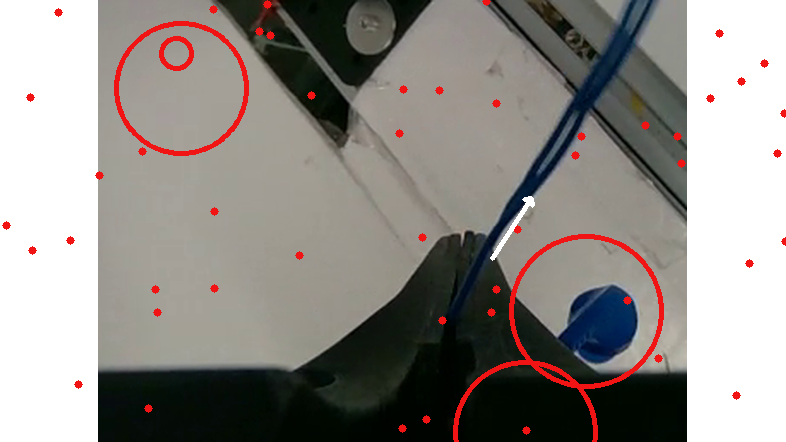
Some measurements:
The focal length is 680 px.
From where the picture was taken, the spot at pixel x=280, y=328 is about 16.6 inches away.
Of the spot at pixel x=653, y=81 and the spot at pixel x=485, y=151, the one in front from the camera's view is the spot at pixel x=653, y=81.
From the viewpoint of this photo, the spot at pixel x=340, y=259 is 15.3 inches away.
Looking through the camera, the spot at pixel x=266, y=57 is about 16.2 inches away.
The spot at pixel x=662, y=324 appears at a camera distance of 11.0 inches.
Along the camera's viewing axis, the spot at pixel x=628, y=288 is 11.2 inches out.
